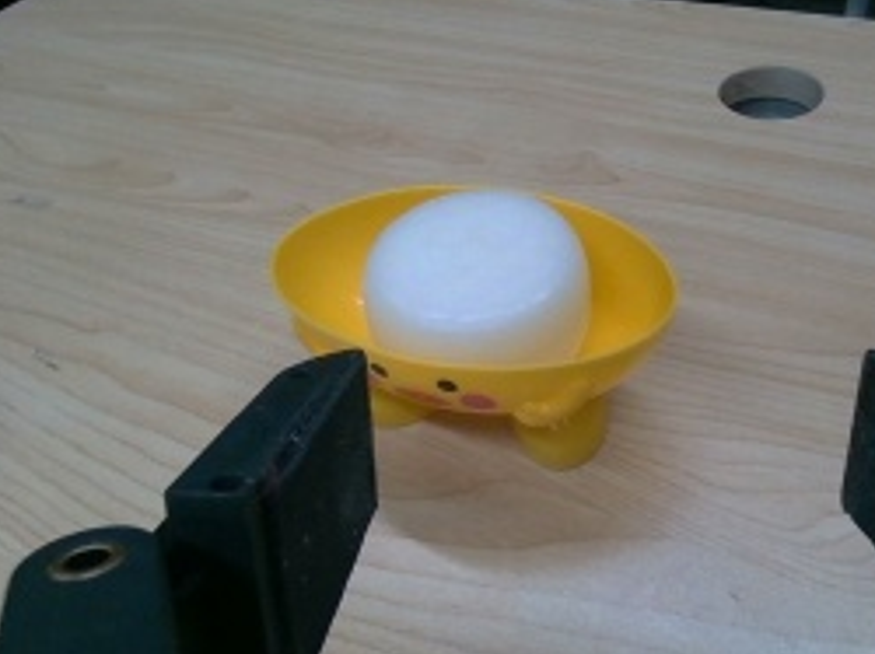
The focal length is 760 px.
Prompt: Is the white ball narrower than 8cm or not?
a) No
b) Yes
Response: b

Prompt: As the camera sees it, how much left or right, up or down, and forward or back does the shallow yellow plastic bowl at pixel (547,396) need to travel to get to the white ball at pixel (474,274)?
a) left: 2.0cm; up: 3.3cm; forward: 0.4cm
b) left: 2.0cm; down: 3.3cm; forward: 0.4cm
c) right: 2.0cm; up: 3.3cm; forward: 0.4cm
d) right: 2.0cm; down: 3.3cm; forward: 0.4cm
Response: a

